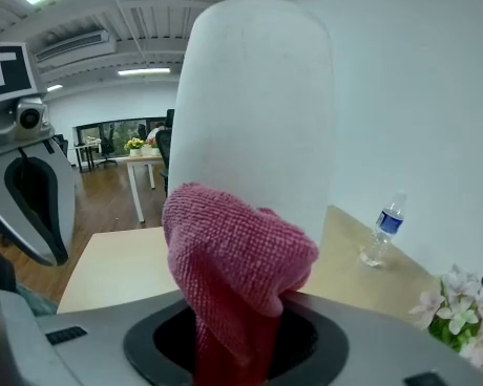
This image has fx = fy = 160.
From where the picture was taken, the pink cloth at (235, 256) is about 58 mm away.
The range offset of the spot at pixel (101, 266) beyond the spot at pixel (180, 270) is 236 mm.
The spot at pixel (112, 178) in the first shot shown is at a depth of 3016 mm.
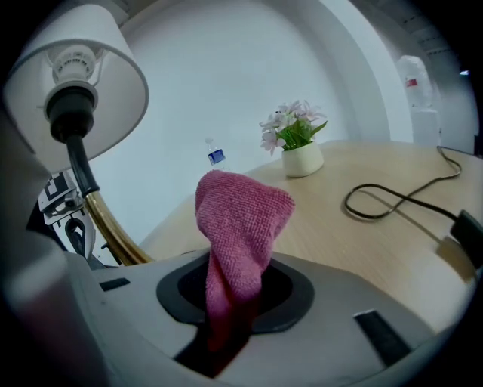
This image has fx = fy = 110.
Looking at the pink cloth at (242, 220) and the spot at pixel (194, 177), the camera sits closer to the pink cloth at (242, 220).
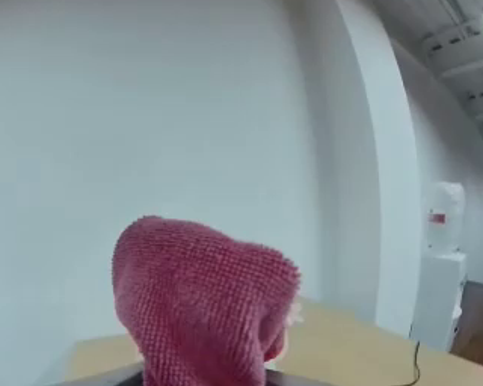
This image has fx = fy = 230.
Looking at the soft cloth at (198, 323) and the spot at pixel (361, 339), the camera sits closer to the soft cloth at (198, 323).
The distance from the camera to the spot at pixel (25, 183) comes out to 589 mm.
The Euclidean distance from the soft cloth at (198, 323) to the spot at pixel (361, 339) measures 795 mm.
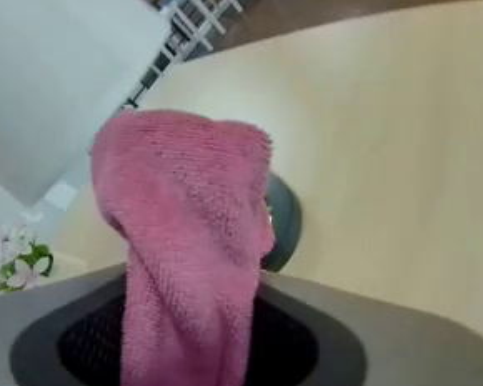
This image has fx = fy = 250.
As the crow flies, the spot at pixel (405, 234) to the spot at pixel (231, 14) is 4128 mm.
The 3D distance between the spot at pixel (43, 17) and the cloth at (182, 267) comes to 116 mm.
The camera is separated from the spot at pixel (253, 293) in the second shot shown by 57 mm.
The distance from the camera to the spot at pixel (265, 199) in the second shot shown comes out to 62 mm.
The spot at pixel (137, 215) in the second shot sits 798 mm from the camera.
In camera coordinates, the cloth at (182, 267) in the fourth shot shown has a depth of 67 mm.
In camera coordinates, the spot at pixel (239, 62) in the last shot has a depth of 526 mm.
